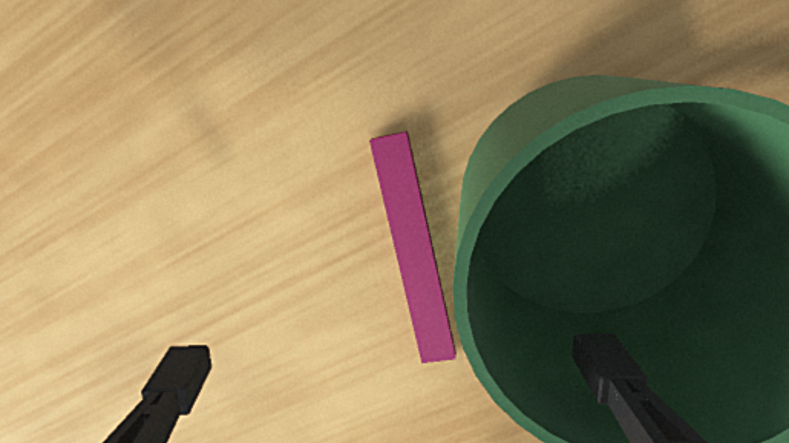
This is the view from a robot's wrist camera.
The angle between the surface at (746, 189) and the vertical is 0 degrees.
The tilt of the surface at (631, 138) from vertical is 90 degrees.
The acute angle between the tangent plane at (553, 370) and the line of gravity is 0 degrees.
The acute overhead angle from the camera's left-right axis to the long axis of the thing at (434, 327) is 77 degrees.
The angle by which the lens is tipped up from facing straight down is 18 degrees.
